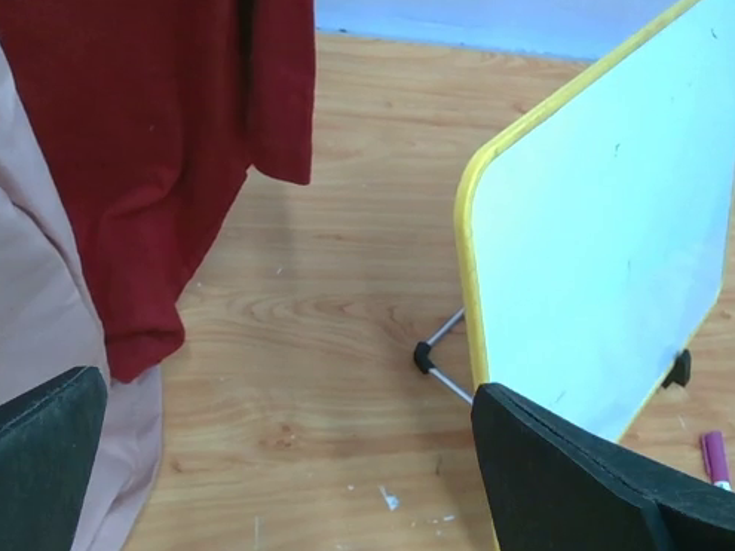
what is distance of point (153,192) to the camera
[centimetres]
Somewhere near 38.7 centimetres.

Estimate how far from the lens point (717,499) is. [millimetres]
The depth is 86 millimetres.

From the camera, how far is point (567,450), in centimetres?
Estimated at 10.3 centimetres.

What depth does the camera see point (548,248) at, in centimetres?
It's roughly 32.3 centimetres from the lens.

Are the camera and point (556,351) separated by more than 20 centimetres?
yes

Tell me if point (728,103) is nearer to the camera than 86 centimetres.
yes

